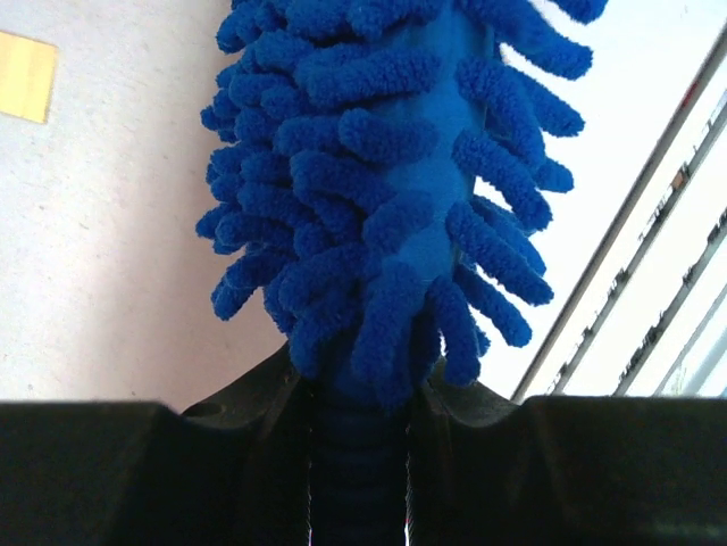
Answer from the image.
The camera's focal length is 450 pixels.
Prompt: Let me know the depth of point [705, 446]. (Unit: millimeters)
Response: about 32 millimeters

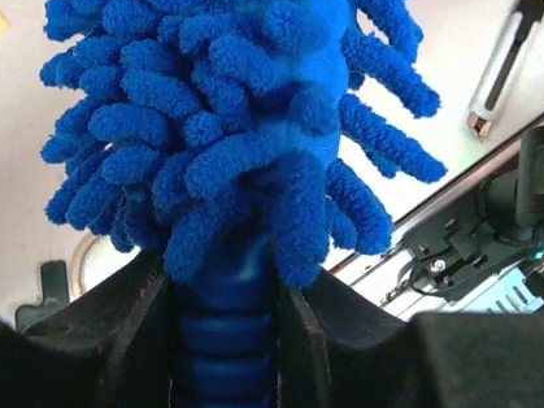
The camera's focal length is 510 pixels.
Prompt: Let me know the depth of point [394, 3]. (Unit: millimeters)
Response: about 104 millimeters

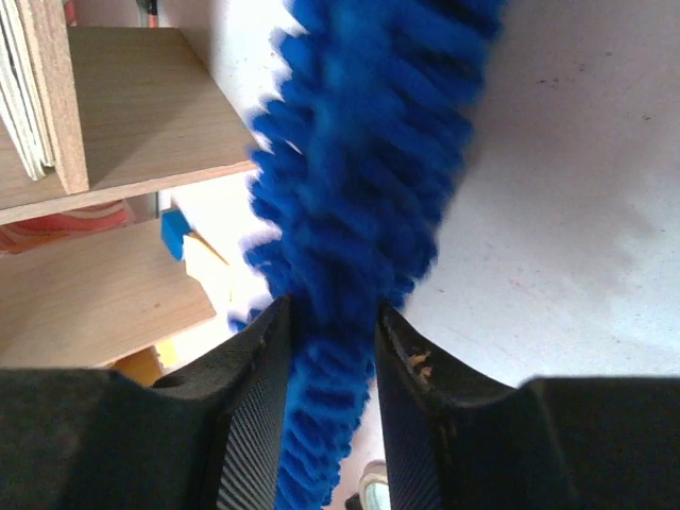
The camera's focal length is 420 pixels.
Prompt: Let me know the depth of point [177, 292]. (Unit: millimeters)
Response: about 478 millimeters

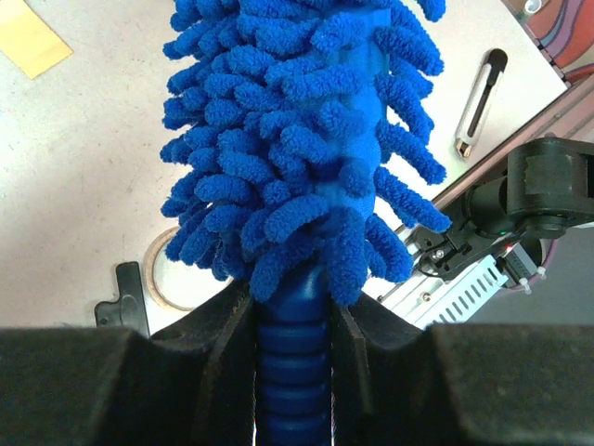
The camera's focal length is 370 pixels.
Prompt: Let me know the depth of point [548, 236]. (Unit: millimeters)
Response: about 337 millimeters

